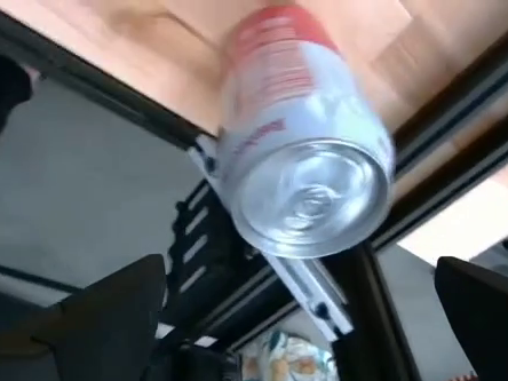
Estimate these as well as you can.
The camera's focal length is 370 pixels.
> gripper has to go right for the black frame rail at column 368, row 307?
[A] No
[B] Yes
B
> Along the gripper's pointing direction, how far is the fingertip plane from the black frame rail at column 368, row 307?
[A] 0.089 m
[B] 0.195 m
A
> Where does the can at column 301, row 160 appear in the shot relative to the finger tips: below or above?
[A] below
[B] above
B
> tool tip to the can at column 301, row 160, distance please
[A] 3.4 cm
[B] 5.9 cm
A
